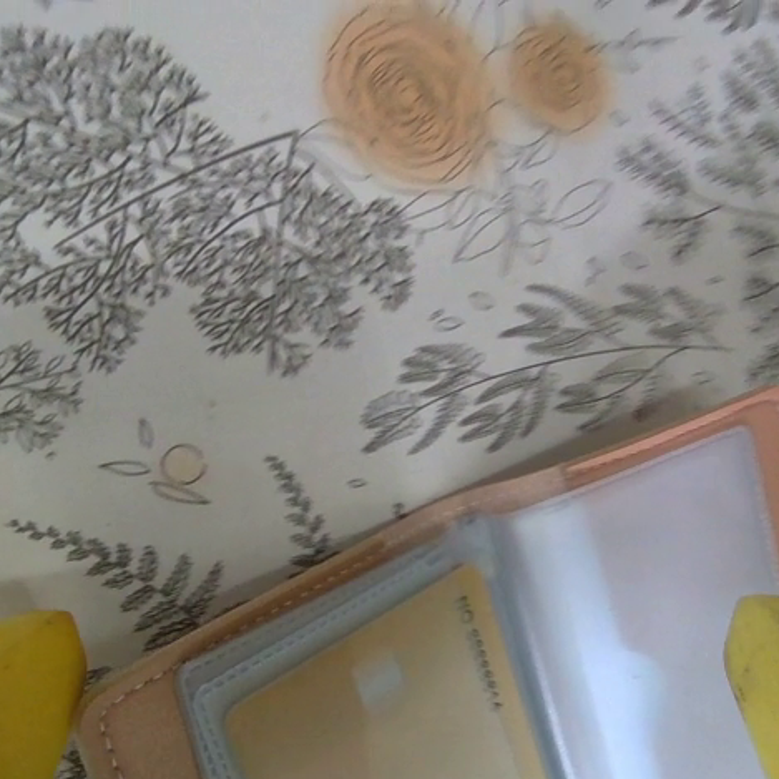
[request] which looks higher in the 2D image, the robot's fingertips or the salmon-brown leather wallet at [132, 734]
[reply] The robot's fingertips.
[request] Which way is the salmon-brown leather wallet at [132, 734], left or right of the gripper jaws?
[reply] Left.
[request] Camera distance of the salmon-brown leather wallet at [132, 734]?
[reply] Approximately 10.0 centimeters.
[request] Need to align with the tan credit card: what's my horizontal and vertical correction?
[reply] 0.1 centimeters right, 2.7 centimeters down.
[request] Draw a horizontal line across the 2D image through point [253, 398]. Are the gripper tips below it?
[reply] Yes.
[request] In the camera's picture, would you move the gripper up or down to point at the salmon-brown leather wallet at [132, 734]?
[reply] Down.
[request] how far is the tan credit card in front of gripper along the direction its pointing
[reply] Approximately 0.9 centimeters.
